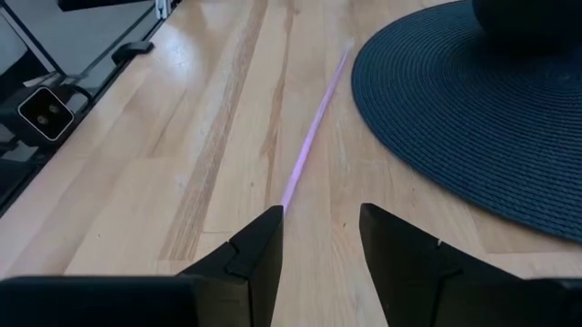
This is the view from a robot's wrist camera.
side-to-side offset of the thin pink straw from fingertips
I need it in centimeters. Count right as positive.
-0.8

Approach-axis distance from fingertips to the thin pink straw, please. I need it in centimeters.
12.3

